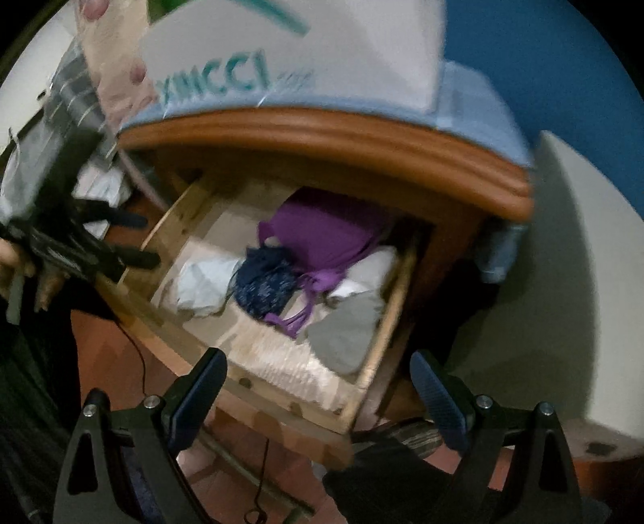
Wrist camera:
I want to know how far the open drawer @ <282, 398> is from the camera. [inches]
about 8.4 in

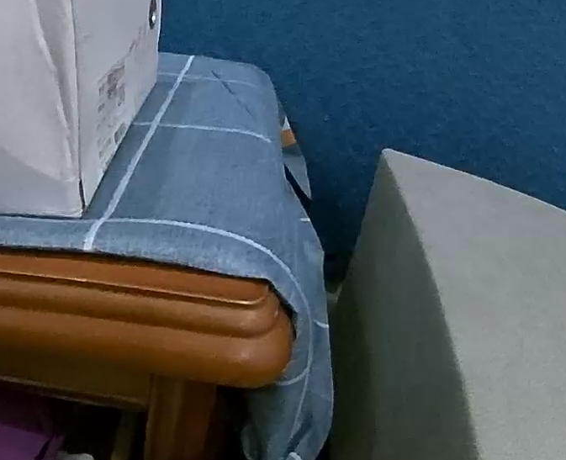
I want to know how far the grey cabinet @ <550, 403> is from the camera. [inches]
about 8.1 in

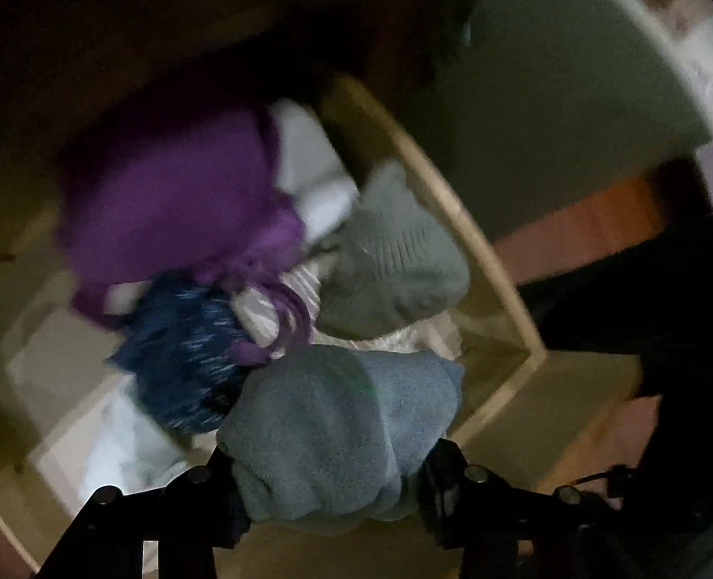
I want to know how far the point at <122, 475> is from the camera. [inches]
about 5.2 in

